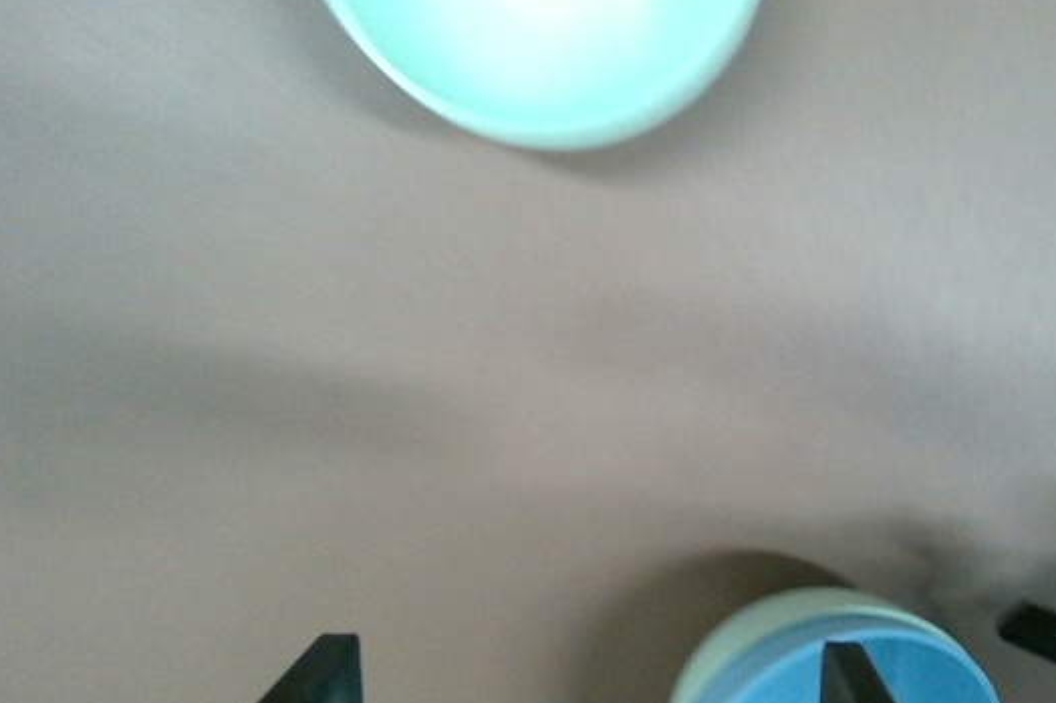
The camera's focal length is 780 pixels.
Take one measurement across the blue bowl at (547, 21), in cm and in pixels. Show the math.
Real span: about 12.1 cm
Edges: (339, 22), (750, 22)
Span in the image = 750 - 339 = 411 px
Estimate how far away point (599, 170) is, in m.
0.29
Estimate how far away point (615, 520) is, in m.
0.33
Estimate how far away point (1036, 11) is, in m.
0.30
